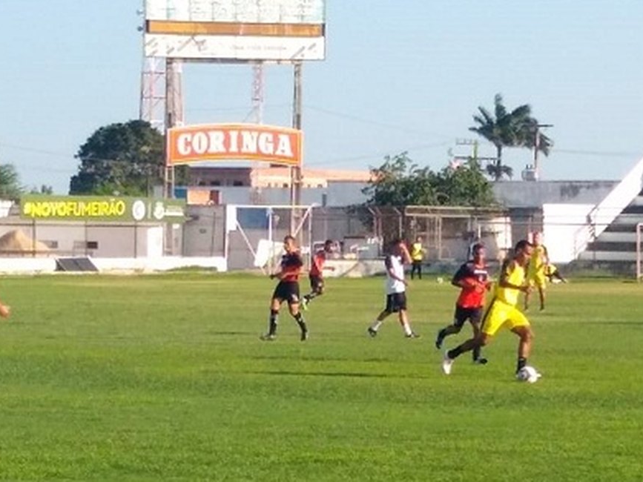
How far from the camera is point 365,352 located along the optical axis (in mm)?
27280

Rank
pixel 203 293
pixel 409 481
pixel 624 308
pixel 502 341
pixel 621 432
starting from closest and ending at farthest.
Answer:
1. pixel 409 481
2. pixel 621 432
3. pixel 502 341
4. pixel 624 308
5. pixel 203 293

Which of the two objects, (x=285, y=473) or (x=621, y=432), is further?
(x=621, y=432)

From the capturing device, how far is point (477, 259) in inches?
1022

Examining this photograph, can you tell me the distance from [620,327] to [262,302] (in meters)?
13.5

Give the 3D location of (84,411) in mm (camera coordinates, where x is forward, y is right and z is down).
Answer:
(17818, -2299, 1662)

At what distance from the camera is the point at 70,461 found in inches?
555

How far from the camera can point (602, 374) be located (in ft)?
75.8

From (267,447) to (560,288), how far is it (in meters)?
47.1

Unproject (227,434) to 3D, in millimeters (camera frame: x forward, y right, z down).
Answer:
(15900, -817, 1682)

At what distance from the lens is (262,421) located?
17.0 meters

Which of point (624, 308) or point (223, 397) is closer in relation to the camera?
point (223, 397)

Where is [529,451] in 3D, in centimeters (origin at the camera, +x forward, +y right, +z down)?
(1489, 169, 171)

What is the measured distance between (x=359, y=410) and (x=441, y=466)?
4.27 m

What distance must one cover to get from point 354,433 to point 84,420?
2.66 meters

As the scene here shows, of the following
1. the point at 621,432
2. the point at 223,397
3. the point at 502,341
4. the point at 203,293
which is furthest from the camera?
the point at 203,293

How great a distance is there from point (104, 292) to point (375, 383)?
3198cm

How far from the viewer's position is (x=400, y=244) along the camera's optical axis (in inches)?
1262

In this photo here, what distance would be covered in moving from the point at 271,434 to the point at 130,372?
742 cm

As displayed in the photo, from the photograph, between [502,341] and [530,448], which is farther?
[502,341]

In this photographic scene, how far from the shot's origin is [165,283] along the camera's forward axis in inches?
2462

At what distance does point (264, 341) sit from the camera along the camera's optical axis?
1185 inches

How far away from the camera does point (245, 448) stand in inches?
588
